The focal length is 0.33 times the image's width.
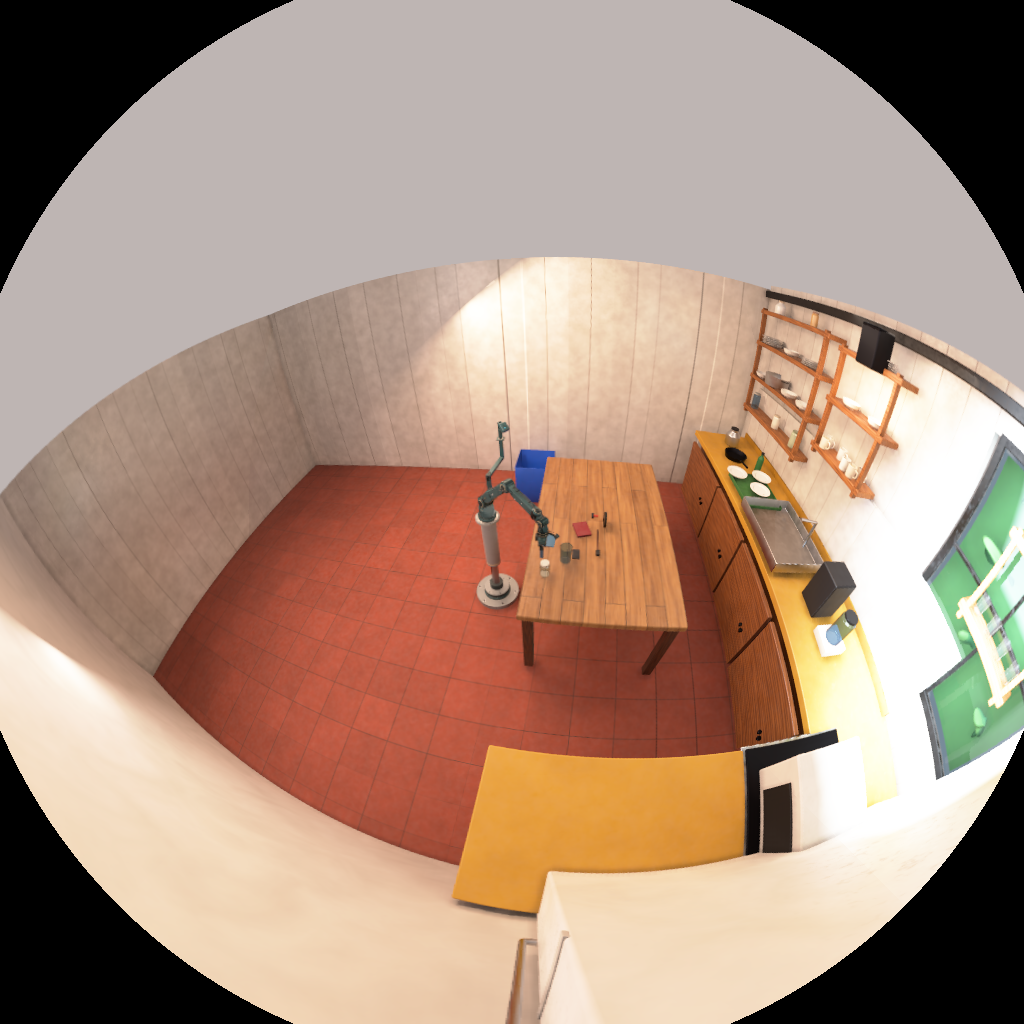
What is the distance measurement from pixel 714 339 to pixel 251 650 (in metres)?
5.830

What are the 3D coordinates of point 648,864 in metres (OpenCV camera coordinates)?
(0.547, 1.413, 0.721)

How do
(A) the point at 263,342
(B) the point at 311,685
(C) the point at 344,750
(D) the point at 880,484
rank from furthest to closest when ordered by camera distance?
(A) the point at 263,342 → (B) the point at 311,685 → (C) the point at 344,750 → (D) the point at 880,484

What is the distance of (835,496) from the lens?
1721mm

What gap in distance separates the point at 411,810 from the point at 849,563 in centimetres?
348.0

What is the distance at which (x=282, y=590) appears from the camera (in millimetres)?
3038

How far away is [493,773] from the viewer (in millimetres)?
1128

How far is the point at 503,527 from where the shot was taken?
12.030 ft

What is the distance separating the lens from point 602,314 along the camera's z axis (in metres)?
3.015

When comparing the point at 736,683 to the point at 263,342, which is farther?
the point at 263,342

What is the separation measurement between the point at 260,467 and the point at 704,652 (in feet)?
18.989

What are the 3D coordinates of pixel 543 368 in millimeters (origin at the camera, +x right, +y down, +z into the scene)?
(356, -1621, 3544)

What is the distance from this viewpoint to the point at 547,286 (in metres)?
2.927

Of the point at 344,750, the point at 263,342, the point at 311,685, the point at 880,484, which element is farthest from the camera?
the point at 263,342

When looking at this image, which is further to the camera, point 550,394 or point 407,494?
point 407,494

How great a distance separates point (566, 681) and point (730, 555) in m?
1.676

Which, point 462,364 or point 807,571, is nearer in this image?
point 807,571

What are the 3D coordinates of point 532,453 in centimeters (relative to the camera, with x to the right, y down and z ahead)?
(24.8, -70.9, 402.0)

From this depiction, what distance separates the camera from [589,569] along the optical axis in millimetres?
2148

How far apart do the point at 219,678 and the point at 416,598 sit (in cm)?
234.0

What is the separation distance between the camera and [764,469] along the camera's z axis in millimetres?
2762

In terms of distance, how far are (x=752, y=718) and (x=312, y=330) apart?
612.6 cm

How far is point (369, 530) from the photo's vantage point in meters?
3.741
